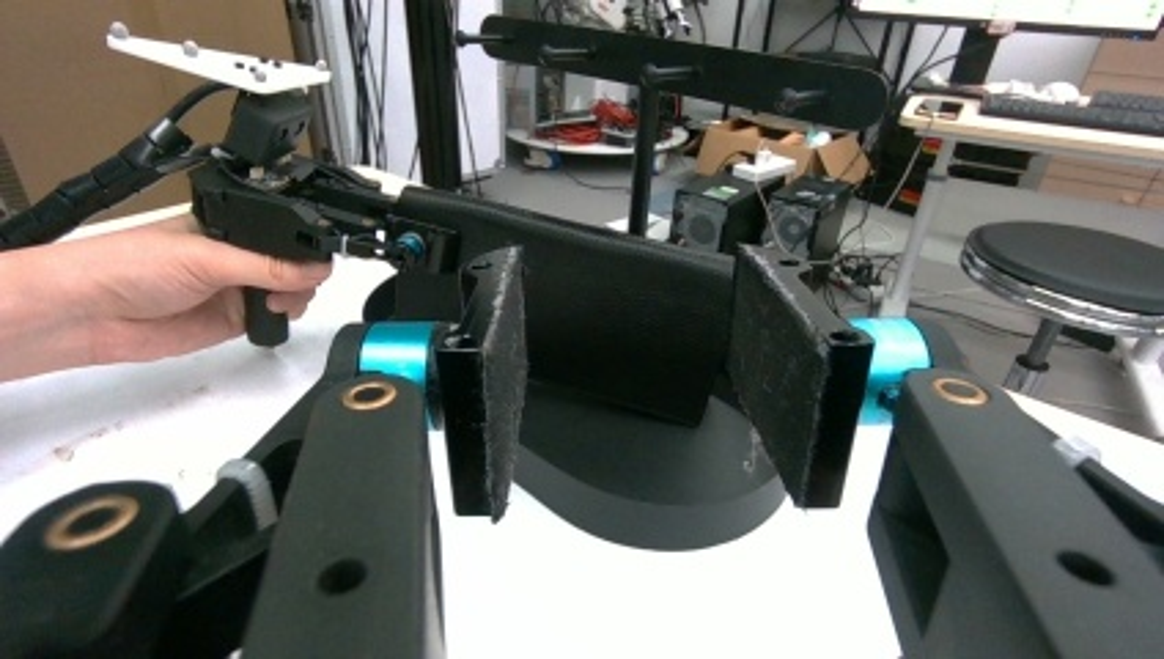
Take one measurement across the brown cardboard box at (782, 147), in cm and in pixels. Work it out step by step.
Physical size ≈ 68.6 cm
Edges: (702, 143), (864, 152)
Size in pixels = √((864 − 702)² + (152 − 143)²) = 162 px
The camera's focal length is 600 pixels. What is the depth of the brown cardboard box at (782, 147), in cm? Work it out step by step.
Distance from the camera = focal length × physical size / size in pixels = 600 × 68.6 / 162 = 254.1 cm
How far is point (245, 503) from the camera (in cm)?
6.7
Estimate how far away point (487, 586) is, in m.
0.25
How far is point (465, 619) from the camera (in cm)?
23.5
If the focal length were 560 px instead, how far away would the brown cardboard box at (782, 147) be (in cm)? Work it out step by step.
Distance from the camera = focal length × physical size / size in pixels = 560 × 68.6 / 162 = 237.1 cm
